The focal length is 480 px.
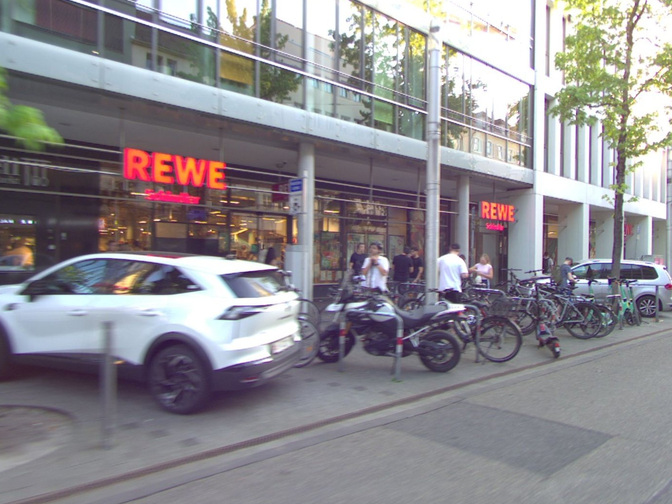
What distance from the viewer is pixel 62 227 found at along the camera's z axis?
10.7 meters

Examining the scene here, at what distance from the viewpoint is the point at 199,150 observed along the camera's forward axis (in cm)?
1192

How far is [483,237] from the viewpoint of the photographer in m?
21.6

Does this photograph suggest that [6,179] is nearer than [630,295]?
Yes

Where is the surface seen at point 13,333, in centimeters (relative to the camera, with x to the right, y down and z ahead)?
(-372, 90, 546)

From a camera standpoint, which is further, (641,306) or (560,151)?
(560,151)

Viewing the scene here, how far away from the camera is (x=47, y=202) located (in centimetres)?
1047

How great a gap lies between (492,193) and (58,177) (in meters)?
14.8

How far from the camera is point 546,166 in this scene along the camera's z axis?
1775 centimetres

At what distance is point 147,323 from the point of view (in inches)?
196

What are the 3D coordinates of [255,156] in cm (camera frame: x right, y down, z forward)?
(-212, -242, 1259)

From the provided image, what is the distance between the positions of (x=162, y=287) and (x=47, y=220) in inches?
280

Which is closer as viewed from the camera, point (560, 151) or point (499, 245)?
point (560, 151)

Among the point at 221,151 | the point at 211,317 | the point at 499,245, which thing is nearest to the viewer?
the point at 211,317

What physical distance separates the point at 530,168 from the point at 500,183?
3.70ft

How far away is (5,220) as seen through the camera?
10.0m

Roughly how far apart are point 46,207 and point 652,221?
27231 millimetres

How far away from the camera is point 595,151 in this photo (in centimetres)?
2109

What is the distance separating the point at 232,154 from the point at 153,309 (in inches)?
316

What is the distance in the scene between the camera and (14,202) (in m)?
10.1

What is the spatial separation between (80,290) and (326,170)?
9.92m

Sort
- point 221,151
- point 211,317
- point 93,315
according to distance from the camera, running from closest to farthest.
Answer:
1. point 211,317
2. point 93,315
3. point 221,151

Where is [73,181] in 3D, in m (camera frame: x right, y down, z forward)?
(-5.98, -1.54, 10.84)
